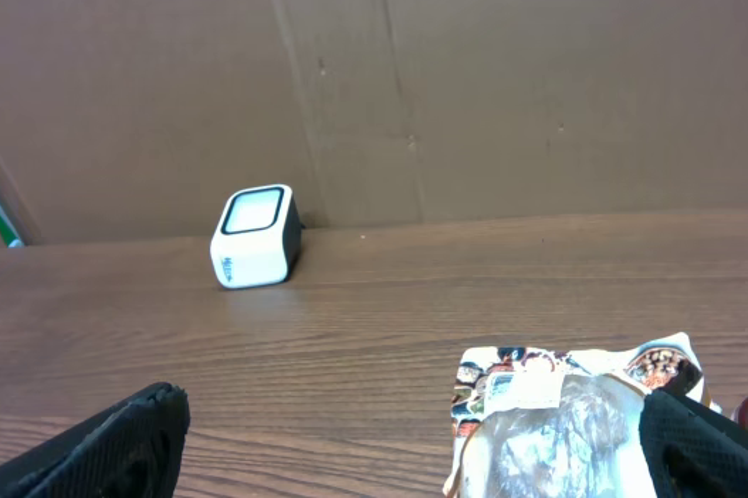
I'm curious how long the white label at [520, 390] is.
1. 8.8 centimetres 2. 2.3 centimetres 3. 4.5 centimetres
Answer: 3
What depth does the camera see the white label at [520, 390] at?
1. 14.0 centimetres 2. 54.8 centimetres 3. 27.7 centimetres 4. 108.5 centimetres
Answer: 3
